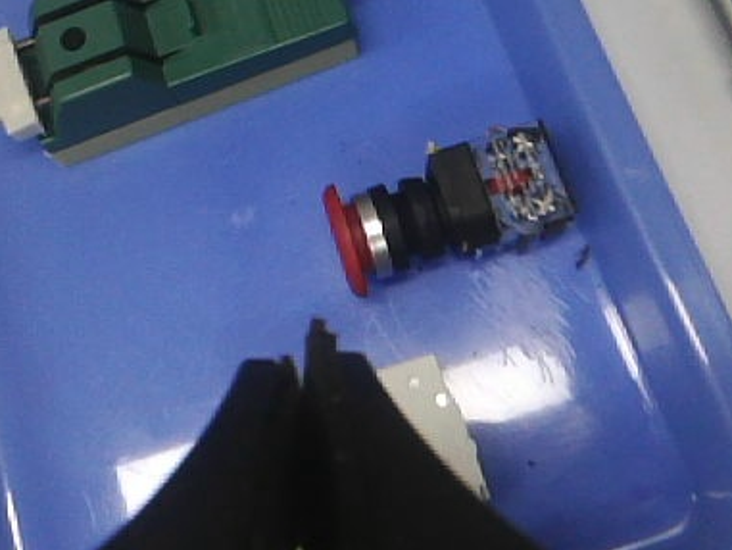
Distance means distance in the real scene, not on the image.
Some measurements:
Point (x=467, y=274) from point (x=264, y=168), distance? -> roughly 8.2 cm
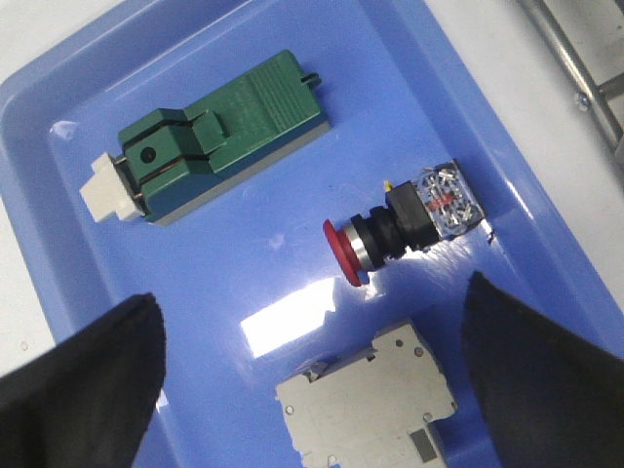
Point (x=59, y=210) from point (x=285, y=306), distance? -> roughly 15.4 cm
